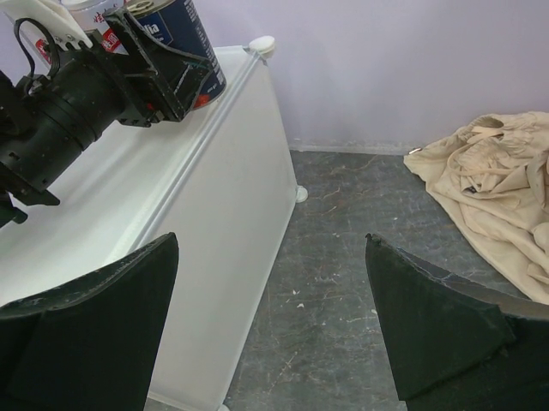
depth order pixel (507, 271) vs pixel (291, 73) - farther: Pixel (291, 73)
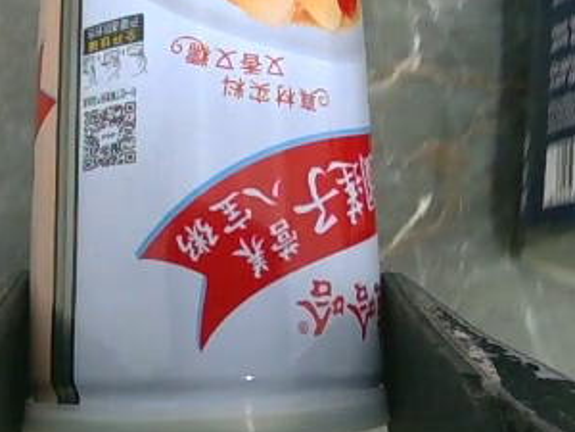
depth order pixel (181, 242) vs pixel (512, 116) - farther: Pixel (512, 116)
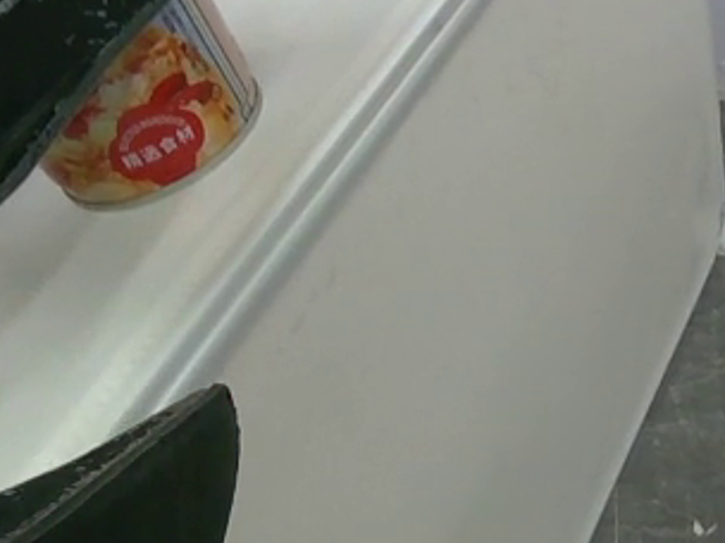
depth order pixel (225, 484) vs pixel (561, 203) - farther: Pixel (561, 203)
